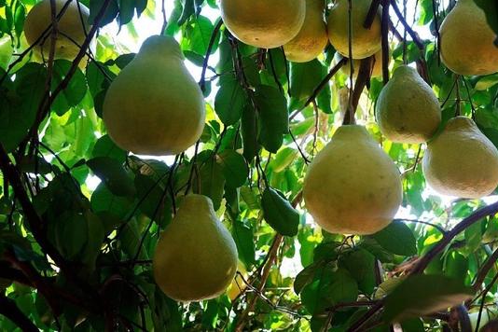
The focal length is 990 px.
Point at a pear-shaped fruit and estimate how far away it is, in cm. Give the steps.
Pixel: (155, 102)
Endpoints: (149, 154), (161, 36)
Span in pixels = √((161 − 149)² + (154 − 36)²) = 119 px
Real span ≈ 17.2 cm
Depth = focal length × real span / span in pixels = 990 × 17.2 / 119 = 143.1 cm
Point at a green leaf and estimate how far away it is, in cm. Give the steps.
Pixel: (423, 297)
Endpoints: (385, 306), (465, 286)
Span in pixels = √((465 − 385)² + (306 − 286)²) = 82 px
Real span ≈ 9.2 cm
Depth = focal length × real span / span in pixels = 990 × 9.2 / 82 = 111.1 cm
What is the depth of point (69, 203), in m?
1.624
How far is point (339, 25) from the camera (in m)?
1.812
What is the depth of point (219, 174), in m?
1.890
